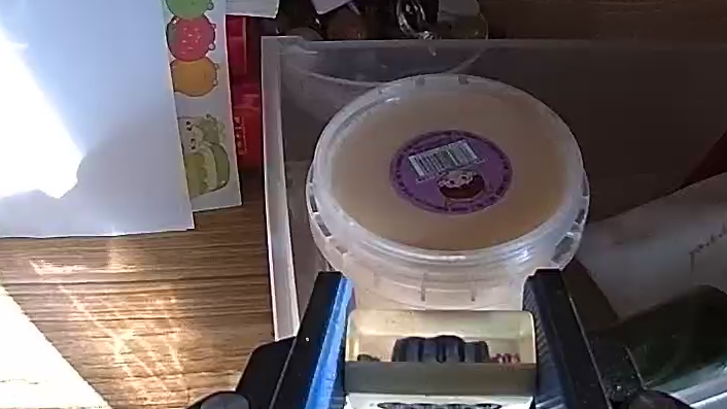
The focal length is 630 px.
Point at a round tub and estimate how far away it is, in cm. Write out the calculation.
Pixel: (447, 184)
Endpoints: (306, 191), (587, 191)
Size in pixels = 587 - 306 = 281 px
Real size ≈ 6.5 cm
Distance = focal length × real size / size in pixels = 630 × 6.5 / 281 = 14.6 cm
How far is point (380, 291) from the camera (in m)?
0.135
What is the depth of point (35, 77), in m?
0.190
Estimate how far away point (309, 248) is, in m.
0.157
